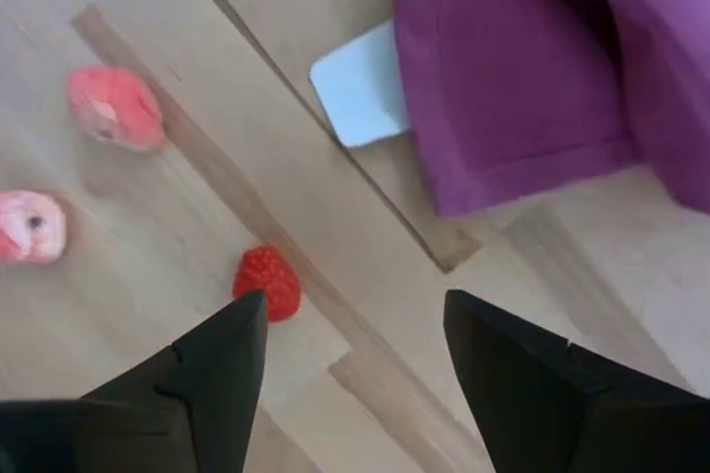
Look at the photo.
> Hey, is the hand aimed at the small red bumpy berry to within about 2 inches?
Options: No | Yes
Yes
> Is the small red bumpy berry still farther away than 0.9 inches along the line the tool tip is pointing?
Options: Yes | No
Yes
